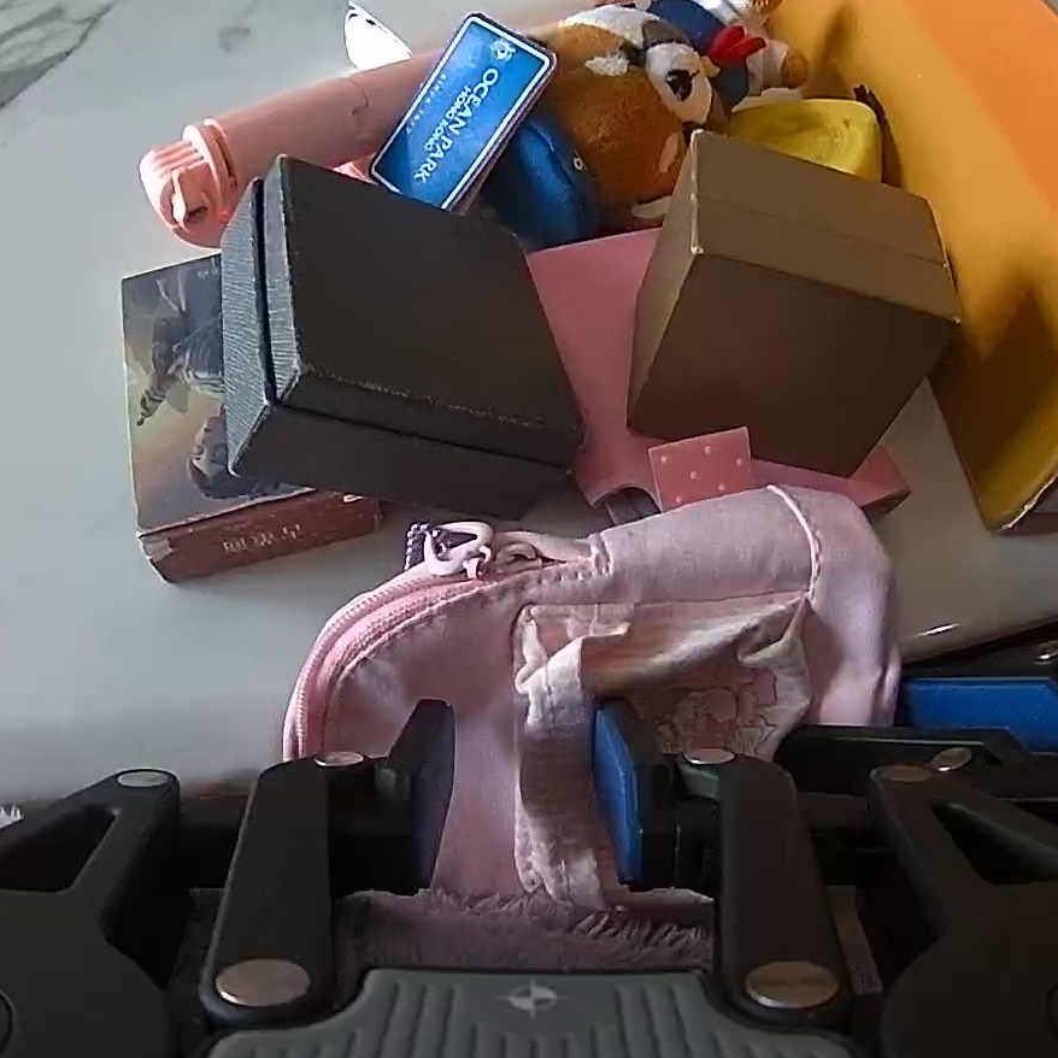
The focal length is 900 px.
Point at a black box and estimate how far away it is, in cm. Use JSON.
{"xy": [397, 329], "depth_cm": 17.7}
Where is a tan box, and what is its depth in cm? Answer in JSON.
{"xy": [782, 317], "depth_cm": 16.8}
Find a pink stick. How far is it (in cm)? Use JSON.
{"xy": [264, 136], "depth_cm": 22.7}
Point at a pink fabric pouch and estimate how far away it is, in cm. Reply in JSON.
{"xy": [650, 618], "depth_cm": 14.5}
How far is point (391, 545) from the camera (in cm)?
21.1
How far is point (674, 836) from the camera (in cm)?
9.7
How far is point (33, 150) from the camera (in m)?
0.282
